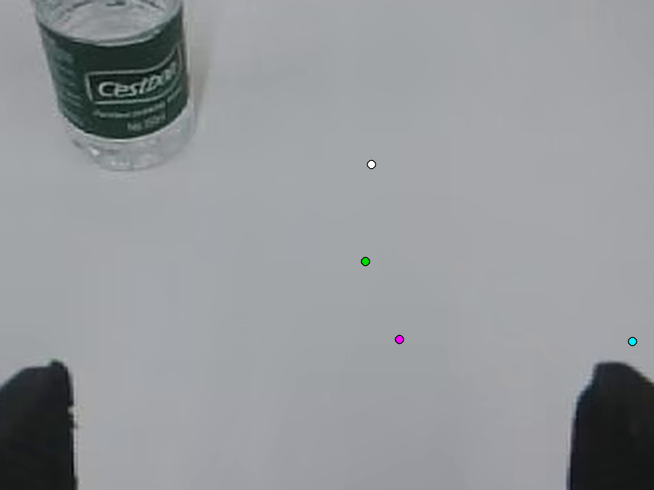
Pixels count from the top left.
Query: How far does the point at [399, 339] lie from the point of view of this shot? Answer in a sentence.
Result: I'd say 0.388 meters.
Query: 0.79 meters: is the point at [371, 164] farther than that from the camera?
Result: nope
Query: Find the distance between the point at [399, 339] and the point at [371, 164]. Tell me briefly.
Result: Around 0.092 meters.
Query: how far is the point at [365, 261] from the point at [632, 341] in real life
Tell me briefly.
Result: 0.111 meters or so.
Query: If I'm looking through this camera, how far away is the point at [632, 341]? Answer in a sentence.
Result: The camera is 0.391 meters from the point at [632, 341].
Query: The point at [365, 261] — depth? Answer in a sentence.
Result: It's 0.409 meters away.
